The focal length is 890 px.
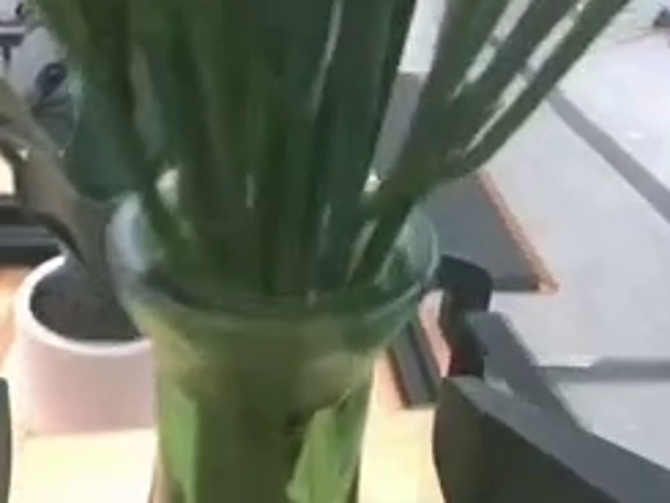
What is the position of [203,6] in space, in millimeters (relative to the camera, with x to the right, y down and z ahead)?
(-11, -21, 77)

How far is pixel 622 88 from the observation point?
3215 mm

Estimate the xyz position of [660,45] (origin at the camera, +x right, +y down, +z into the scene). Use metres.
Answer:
(1.171, -0.762, 3.613)

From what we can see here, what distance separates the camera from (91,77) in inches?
3.19

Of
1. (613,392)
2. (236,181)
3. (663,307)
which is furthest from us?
(663,307)

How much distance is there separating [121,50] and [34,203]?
1.053 ft

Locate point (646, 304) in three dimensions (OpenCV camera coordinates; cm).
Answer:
(65.1, 11.6, 207.9)

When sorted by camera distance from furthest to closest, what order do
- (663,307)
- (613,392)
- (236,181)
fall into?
(663,307)
(613,392)
(236,181)

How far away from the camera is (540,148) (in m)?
2.771

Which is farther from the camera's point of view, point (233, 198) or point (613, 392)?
point (613, 392)

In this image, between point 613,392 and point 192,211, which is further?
point 613,392

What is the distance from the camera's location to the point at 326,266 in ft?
0.309

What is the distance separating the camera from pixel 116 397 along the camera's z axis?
41.1 cm

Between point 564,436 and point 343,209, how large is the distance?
3.2 cm

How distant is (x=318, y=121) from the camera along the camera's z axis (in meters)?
0.084

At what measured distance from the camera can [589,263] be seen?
2211mm

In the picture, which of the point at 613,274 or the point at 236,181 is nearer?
the point at 236,181

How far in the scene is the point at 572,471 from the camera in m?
0.086

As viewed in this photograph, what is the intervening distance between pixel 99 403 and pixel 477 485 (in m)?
0.338

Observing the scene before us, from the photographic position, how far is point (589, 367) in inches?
73.24

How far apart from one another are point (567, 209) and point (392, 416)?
225.9cm

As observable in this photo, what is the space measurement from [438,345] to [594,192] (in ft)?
6.894
